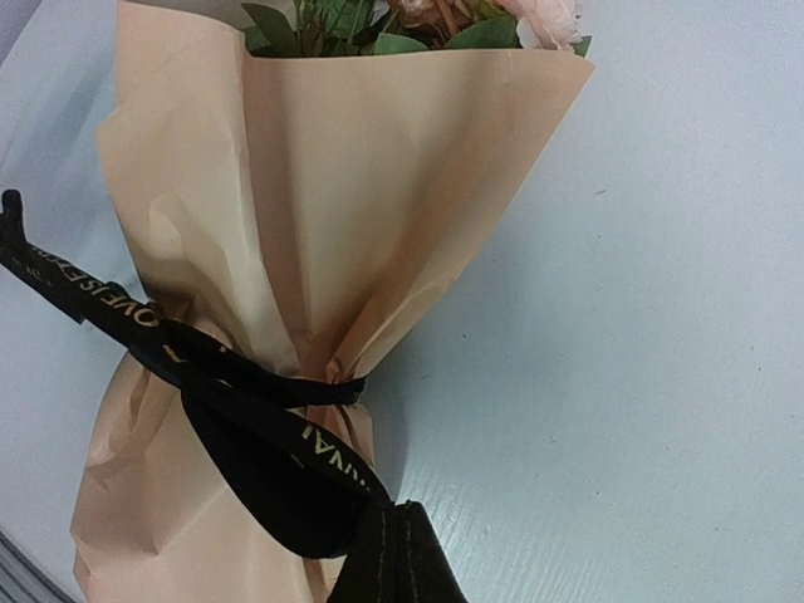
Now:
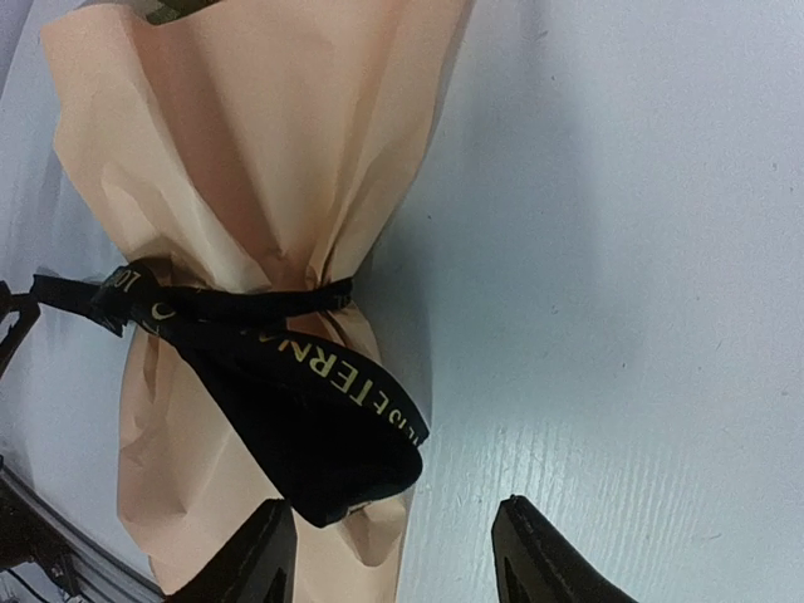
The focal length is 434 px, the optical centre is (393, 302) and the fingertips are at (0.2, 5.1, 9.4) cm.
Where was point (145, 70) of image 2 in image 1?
[245, 118]
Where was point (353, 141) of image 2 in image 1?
[405, 250]
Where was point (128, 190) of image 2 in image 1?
[179, 228]
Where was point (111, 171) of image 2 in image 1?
[167, 201]
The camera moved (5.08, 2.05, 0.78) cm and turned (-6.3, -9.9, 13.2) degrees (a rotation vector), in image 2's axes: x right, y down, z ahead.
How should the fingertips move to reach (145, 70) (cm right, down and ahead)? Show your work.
In image 1: (245, 118)
Lens distortion: too large to triangulate
Estimated depth ≈ 12.8 cm
Right of the camera ≈ -9.3 cm
Down from the camera ≈ -8.7 cm
From the fingertips = (right, down, depth) - fingertips = (-9.3, -8.7, 12.8) - (0.2, 5.1, 9.4) = (-9.5, -13.8, 3.4) cm
Would closing now pinch that exact spot? no
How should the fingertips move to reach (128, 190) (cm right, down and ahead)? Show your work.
In image 1: (179, 228)
Lens distortion: too large to triangulate
Estimated depth ≈ 15.3 cm
Right of the camera ≈ -11.0 cm
Down from the camera ≈ -4.7 cm
From the fingertips = (right, down, depth) - fingertips = (-11.0, -4.7, 15.3) - (0.2, 5.1, 9.4) = (-11.2, -9.8, 5.9) cm
Would closing now pinch that exact spot? no
